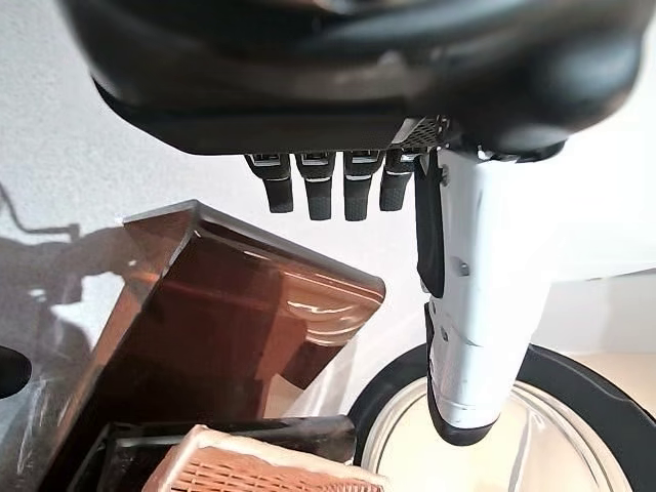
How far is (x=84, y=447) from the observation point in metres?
0.340

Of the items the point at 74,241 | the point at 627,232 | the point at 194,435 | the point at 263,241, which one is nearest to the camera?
the point at 194,435

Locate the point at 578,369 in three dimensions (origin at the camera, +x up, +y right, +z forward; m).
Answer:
(-0.151, 0.283, 0.390)

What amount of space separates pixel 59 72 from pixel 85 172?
158 mm

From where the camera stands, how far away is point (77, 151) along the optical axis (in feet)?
1.670

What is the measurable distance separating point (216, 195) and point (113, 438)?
507mm

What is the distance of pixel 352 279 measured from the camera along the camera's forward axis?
36.3 centimetres

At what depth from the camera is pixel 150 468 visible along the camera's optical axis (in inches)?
9.01

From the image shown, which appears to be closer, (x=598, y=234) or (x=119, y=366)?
(x=119, y=366)

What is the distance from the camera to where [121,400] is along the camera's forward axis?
1.066 ft

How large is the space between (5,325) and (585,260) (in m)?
1.348

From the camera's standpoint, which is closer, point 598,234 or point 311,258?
point 311,258

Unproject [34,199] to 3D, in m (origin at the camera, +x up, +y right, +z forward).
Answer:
(0.058, -0.424, 0.463)

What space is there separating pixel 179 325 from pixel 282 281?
9.9 cm

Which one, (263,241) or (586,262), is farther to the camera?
(586,262)

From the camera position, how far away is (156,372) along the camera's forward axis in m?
0.323

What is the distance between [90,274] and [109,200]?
0.120 metres

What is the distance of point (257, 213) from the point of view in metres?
0.739

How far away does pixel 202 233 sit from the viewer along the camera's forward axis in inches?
9.88

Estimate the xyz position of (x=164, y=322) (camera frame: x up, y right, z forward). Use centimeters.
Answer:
(-7.2, -15.2, 29.2)

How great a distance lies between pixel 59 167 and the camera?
0.489 m

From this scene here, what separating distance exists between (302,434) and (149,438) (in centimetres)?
13.5

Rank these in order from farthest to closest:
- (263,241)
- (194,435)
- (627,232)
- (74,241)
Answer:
1. (627,232)
2. (74,241)
3. (263,241)
4. (194,435)
